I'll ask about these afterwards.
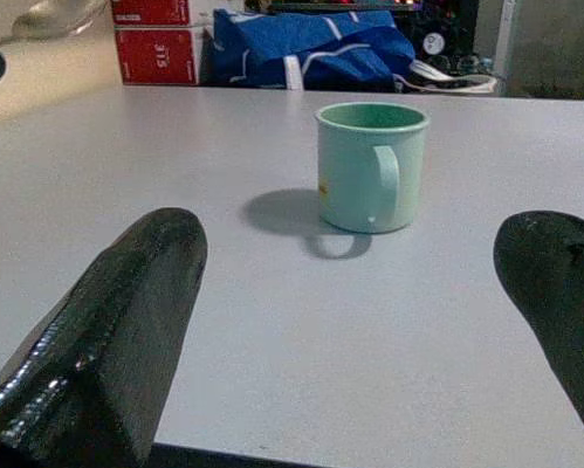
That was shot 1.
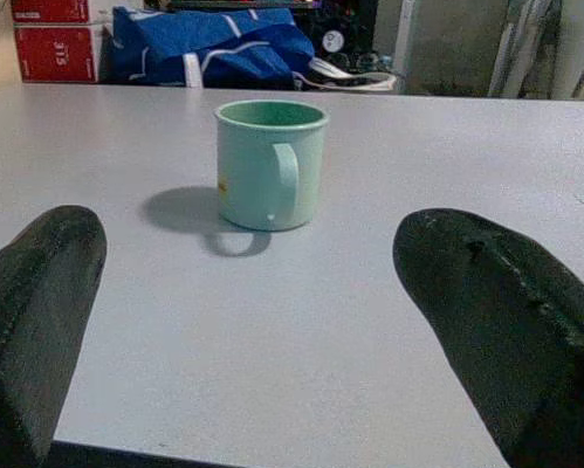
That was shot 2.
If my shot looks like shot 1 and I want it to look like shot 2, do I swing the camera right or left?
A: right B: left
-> A
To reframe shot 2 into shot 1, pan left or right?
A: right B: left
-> B
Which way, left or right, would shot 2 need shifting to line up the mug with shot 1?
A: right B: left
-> A
